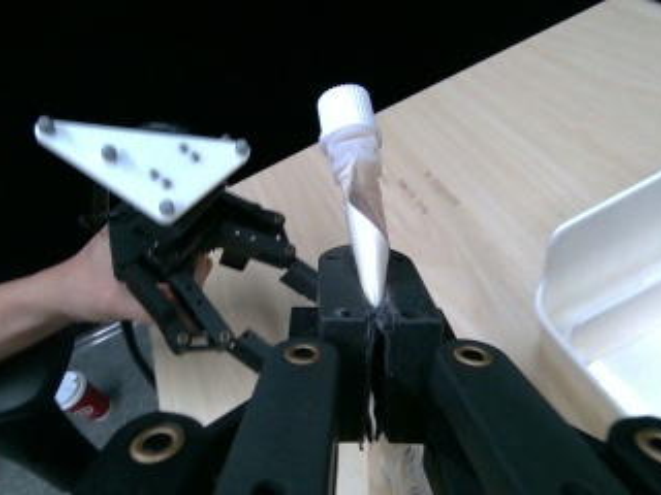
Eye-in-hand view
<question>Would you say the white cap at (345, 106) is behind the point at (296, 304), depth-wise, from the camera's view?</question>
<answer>no</answer>
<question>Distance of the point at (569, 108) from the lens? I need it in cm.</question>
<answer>Maybe 42.0 cm.</answer>
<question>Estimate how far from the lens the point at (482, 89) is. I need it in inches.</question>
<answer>That's 18.5 in.</answer>
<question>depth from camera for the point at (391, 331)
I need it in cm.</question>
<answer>Looks like 7.6 cm.</answer>
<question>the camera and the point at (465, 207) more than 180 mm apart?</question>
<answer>yes</answer>
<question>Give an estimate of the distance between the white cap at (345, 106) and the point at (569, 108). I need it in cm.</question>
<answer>Approximately 38.5 cm.</answer>
